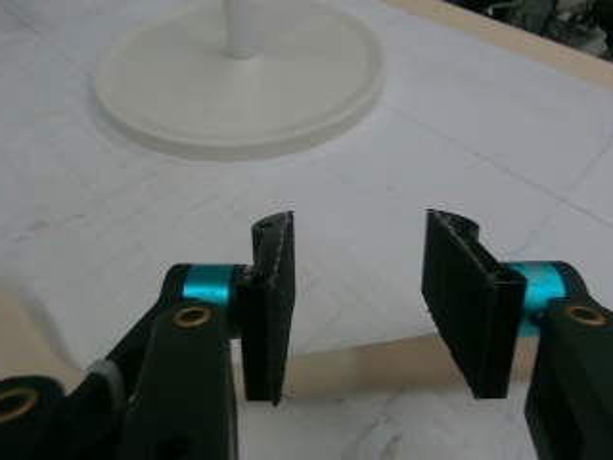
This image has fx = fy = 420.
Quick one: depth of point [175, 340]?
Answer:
0.066 m
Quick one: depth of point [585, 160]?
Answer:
0.232 m
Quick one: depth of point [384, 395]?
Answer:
0.153 m
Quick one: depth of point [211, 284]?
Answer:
0.081 m
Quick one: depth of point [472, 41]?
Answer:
0.334 m
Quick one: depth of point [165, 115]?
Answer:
0.253 m
